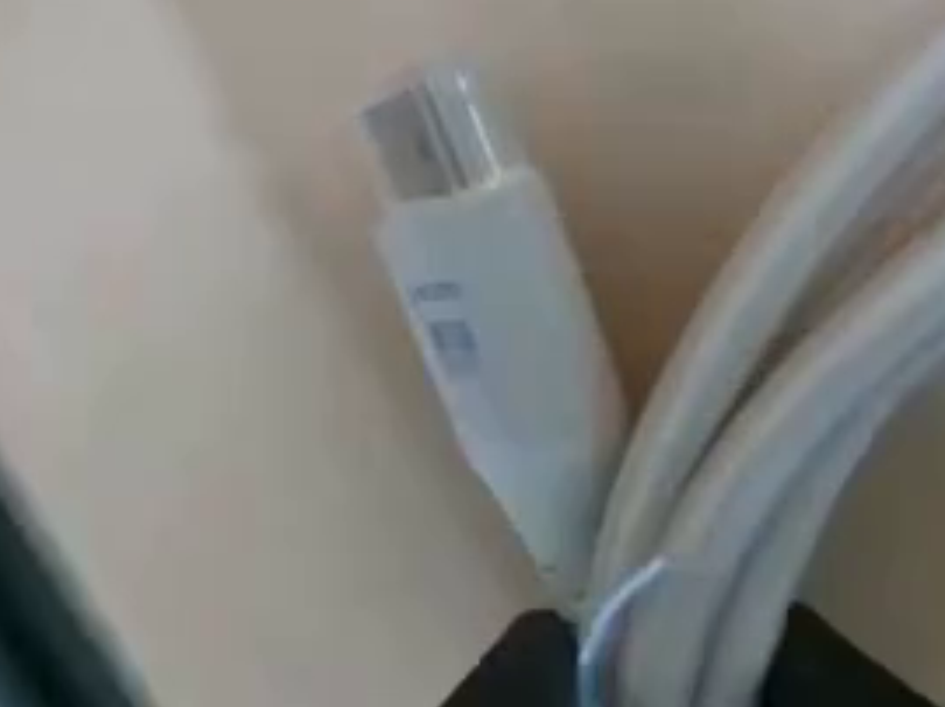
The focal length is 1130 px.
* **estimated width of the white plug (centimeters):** 1.4
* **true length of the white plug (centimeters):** 3.8
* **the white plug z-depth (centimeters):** 8.4
